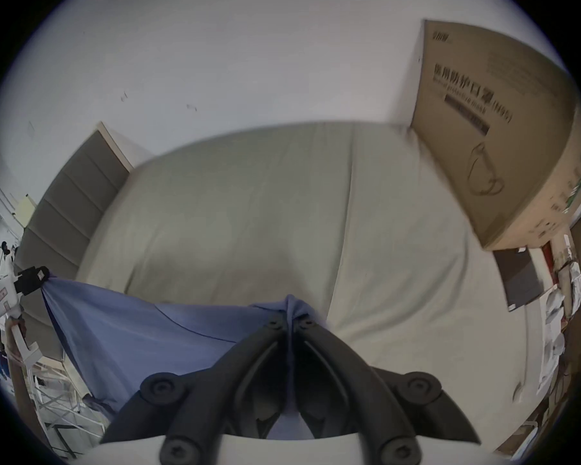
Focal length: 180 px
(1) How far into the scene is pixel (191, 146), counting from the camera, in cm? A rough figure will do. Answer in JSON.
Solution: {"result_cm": 71}
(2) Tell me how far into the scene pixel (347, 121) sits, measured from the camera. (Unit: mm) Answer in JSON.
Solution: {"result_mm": 627}
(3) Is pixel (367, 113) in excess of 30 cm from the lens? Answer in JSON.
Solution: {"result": true}
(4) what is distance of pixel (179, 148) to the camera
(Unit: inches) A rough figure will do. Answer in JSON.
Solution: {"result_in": 29}
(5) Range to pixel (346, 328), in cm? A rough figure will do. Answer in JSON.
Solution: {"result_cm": 26}
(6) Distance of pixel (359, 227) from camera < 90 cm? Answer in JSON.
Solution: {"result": true}
